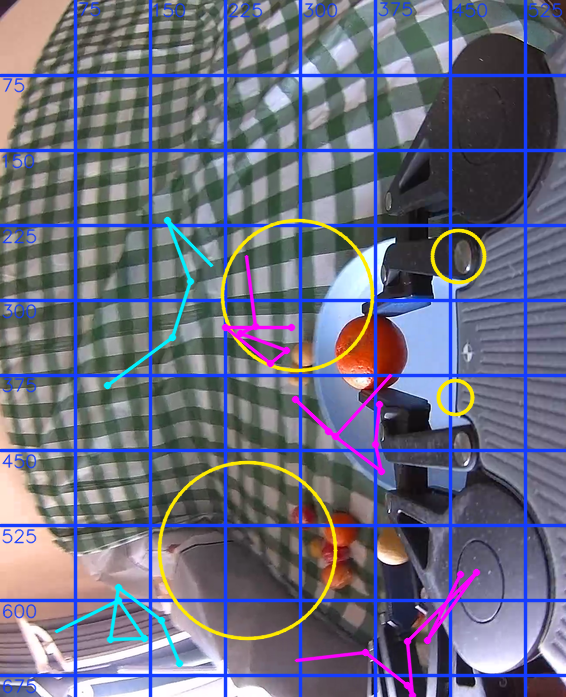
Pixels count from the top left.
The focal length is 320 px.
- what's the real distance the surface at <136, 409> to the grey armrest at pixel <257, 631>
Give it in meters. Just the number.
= 0.434
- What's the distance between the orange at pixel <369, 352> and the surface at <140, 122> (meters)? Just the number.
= 0.668
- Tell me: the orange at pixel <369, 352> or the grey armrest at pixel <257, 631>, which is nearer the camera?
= orange
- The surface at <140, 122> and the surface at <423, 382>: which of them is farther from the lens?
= surface at <140, 122>
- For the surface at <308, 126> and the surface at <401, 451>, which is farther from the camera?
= surface at <308, 126>
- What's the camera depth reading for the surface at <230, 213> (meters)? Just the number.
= 0.449
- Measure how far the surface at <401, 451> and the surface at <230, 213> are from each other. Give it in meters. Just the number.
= 0.451
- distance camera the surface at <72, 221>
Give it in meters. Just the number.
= 0.475
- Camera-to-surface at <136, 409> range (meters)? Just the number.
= 0.552
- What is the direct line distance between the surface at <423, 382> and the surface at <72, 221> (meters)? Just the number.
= 0.628
